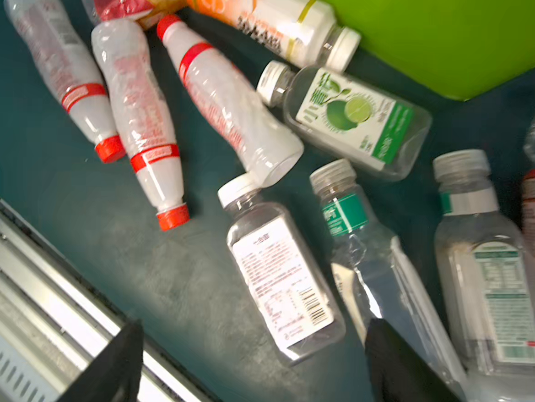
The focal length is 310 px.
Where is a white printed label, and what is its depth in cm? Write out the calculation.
Position in the image: (283, 279)
Opposite edges: (253, 298), (309, 268)
Apparent span = √((309 - 253)² + (298 - 268)²) = 64 px
True span ≈ 5.5 cm
Depth = focal length · true span / apparent span = 310 · 5.5 / 64 = 26.6 cm
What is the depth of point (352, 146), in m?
0.275
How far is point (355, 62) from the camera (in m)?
0.327
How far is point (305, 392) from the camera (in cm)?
29.5
